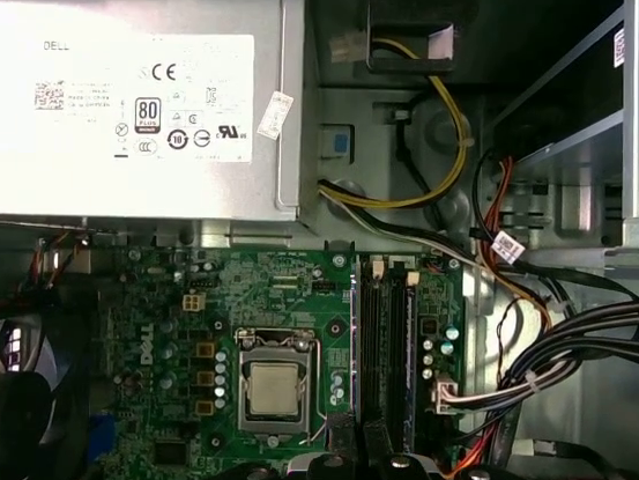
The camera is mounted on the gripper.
Operator: What's the extra depth of pixel (597,244) beyond pixel (175,153)?
Robot: 5.4 inches
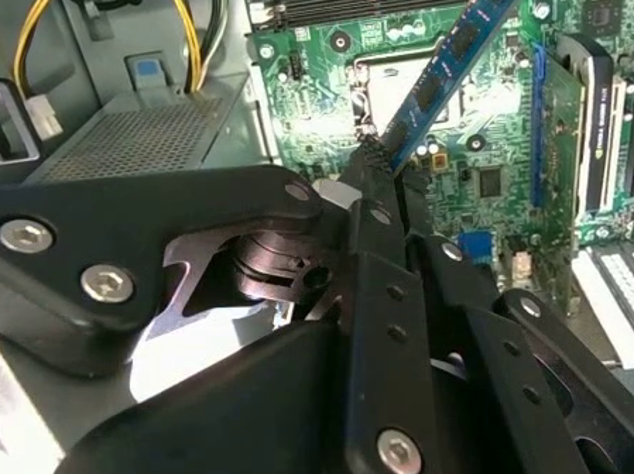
Operator: What's the extra depth of pixel (535,106) beyond pixel (473,433)?
Robot: 9.5 inches
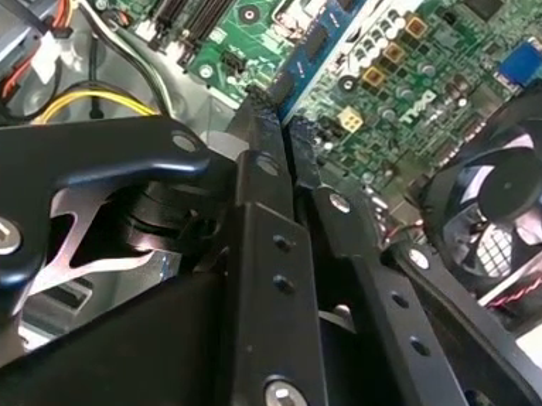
Operator: What's the extra depth of pixel (433,81) beyond pixel (153,118)?
Robot: 9.2 inches
